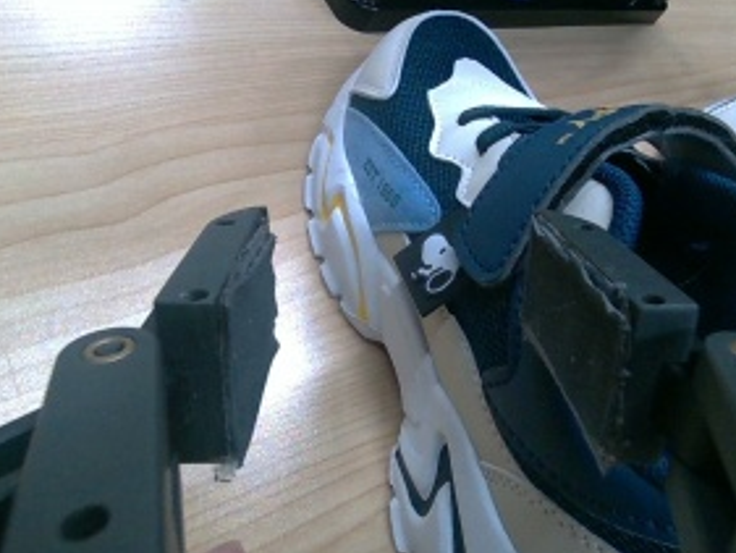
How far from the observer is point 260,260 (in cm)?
9.7

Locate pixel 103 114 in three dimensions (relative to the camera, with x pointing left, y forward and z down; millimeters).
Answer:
(88, 185, -54)

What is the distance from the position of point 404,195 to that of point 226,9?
0.450 feet

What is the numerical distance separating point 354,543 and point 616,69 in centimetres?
31.1

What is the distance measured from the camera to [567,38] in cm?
33.3

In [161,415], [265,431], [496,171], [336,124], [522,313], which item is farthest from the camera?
[336,124]

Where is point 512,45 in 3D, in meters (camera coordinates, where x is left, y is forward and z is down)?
(-0.078, 0.304, -0.125)

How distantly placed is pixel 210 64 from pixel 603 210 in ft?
0.54

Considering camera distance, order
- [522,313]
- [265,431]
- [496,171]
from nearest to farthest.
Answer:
[522,313]
[496,171]
[265,431]

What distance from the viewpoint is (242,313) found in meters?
0.09

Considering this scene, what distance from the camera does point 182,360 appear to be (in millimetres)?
79

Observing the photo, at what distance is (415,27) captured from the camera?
194 millimetres

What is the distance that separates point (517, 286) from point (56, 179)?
0.14 metres

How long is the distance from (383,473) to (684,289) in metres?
0.09

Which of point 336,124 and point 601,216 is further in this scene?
point 336,124

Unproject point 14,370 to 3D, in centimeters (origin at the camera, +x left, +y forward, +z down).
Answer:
(8.7, 13.9, 2.3)

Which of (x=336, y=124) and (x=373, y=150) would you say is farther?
(x=336, y=124)

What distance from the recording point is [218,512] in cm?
14.1

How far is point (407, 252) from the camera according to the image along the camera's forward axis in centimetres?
14.3

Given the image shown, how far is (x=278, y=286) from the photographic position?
179mm

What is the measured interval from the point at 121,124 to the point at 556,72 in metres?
0.23

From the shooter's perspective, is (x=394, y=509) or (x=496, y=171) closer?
(x=496, y=171)

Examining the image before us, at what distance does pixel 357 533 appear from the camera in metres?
0.15
